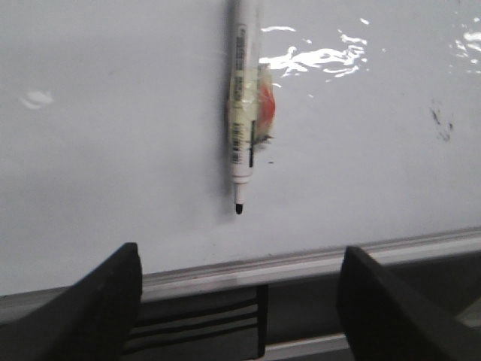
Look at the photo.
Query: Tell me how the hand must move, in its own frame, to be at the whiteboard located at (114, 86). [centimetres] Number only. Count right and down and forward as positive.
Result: -7.2, -3.9, 12.4
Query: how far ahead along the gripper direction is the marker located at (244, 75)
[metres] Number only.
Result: 0.110
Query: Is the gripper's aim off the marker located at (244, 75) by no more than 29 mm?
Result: No.
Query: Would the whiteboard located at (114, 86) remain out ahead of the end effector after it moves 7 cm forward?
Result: Yes.
